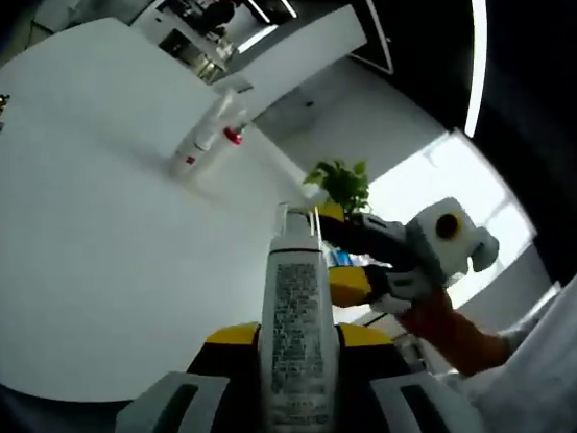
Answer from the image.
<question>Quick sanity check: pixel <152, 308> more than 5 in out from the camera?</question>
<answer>Yes.</answer>
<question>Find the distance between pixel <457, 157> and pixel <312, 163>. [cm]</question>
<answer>193.8</answer>
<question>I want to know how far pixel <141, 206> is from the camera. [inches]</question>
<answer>10.6</answer>
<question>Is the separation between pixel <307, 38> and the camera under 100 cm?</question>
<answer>No.</answer>
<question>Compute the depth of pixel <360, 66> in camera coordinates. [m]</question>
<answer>2.999</answer>
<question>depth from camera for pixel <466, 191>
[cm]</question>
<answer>192.6</answer>
